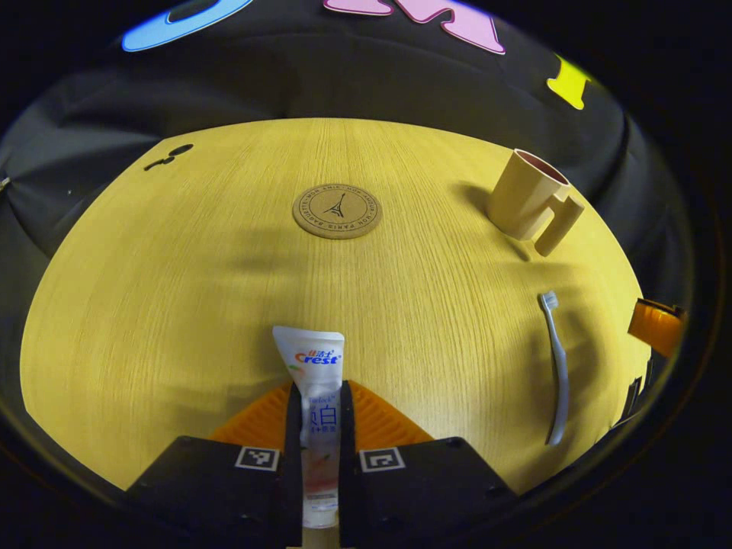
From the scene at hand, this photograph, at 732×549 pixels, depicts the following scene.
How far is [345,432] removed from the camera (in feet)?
0.27

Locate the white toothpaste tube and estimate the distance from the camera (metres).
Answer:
(315, 366), 0.118 metres

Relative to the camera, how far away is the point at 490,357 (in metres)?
0.18

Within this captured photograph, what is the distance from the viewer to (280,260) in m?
0.20

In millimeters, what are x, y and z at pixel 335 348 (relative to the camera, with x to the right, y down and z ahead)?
(-15, 45, 123)

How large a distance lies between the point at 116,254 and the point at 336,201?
10.73 inches

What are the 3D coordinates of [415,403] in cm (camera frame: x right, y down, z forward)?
(3.8, 10.1, 14.7)

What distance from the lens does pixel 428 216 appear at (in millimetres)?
263

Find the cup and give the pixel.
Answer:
(531, 200)

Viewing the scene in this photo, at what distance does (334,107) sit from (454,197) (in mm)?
348

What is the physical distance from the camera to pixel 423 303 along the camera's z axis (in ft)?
0.65

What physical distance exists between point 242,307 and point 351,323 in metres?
0.09

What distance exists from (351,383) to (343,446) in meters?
0.06

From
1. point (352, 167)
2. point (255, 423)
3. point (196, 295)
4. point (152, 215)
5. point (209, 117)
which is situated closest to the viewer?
point (255, 423)

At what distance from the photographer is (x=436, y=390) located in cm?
15.5

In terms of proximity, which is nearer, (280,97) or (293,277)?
(293,277)

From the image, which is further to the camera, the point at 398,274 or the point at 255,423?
the point at 398,274

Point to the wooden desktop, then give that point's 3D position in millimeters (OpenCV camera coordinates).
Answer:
[179, 290], at (-158, 15, 164)

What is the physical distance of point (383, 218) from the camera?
9.85 inches

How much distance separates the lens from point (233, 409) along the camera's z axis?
0.12 metres

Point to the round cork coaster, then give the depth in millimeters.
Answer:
(337, 211), 243 millimeters
